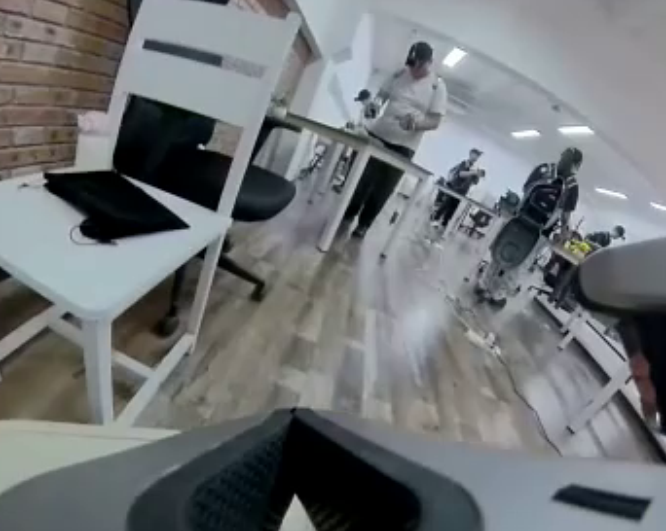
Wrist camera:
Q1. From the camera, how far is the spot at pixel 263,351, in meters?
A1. Approximately 0.890 m.

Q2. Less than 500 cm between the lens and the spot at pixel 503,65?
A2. Yes.

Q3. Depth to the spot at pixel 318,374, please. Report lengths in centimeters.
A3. Approximately 91.3 cm.

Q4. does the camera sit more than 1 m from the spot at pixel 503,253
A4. Yes.

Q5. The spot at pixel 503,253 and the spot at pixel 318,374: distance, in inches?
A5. Approximately 79.1 in.

